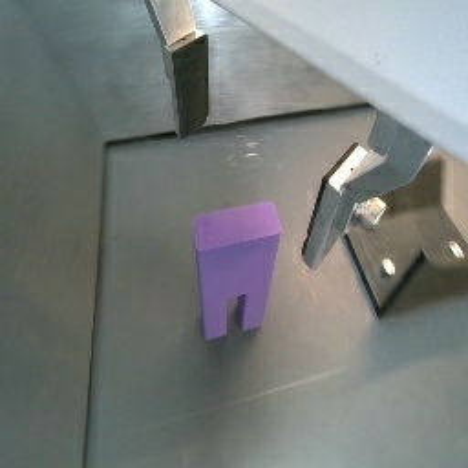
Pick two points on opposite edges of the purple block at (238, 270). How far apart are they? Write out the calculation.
Actual span: about 5.1 cm
Endpoints: (198, 274), (272, 267)
Span in pixels = sqrt((272 - 198)^2 + (274 - 267)^2) = 74 px
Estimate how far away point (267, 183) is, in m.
0.33
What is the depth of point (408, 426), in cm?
21.8
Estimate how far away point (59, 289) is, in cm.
23.0
